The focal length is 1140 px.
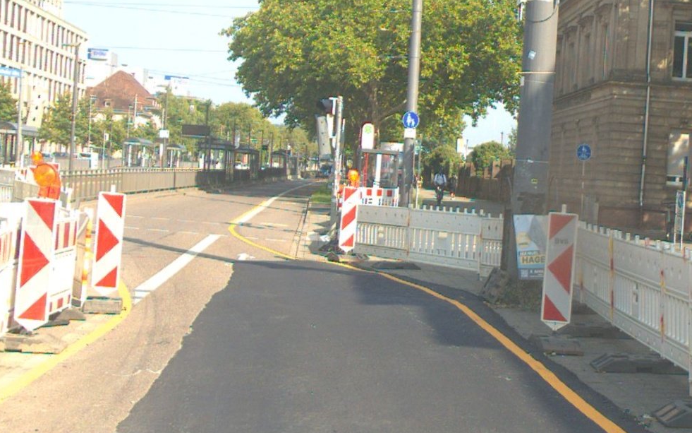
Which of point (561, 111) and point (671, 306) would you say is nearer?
point (671, 306)

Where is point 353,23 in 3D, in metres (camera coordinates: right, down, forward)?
(0.39, -9.55, 59.34)

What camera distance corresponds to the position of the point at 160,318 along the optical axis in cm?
1301

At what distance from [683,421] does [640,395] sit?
3.86ft

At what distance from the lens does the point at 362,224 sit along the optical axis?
2196 cm

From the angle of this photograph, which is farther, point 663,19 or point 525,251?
point 663,19

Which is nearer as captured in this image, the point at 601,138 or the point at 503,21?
the point at 601,138

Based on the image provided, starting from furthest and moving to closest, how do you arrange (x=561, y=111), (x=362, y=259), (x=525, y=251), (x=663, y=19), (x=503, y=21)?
1. (x=503, y=21)
2. (x=561, y=111)
3. (x=663, y=19)
4. (x=362, y=259)
5. (x=525, y=251)

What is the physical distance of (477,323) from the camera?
463 inches

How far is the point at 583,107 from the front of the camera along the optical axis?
158 ft

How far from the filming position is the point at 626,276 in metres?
11.7

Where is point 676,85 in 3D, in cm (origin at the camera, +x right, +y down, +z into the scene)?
(1268, -479, 4277)

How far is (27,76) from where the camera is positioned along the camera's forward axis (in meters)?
29.7

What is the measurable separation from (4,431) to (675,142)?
1617 inches

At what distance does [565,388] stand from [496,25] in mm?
56553

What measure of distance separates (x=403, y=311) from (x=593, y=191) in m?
33.0

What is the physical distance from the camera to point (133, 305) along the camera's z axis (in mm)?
13485

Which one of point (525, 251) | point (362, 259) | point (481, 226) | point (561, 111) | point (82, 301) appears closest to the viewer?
point (82, 301)

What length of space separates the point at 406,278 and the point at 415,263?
379 cm

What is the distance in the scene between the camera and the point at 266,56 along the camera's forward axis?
58.7 meters

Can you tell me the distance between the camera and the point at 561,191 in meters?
51.2

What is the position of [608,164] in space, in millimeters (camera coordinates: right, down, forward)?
(10043, -1872, 42943)

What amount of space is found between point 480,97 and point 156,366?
68.9 metres
